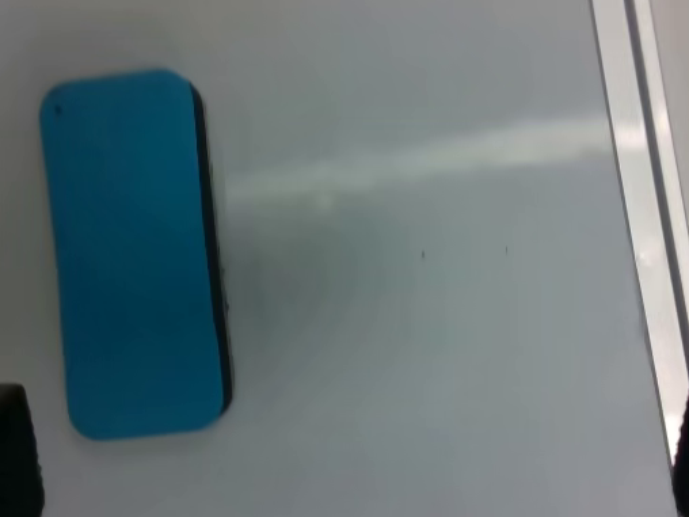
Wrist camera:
Question: Taking depth into account, what's the distance between the whiteboard at x=347, y=493 and the eraser at x=139, y=254 in centimeters? No need to be exact.
Answer: roughly 10 cm

Question: Taking depth into account, what's the distance between the point at x=72, y=141 and the point at x=163, y=84 in centimeters? No need to be exact.
Answer: roughly 3 cm

Question: Taking depth into account, what's the distance between the point at x=535, y=46 and the point at x=34, y=60 in centimeters? No need to be exact.
Answer: roughly 16 cm

Question: Taking depth into account, what's the distance between the point at x=94, y=182 and the point at x=562, y=35 in centimeters? No need to be exact.
Answer: roughly 15 cm

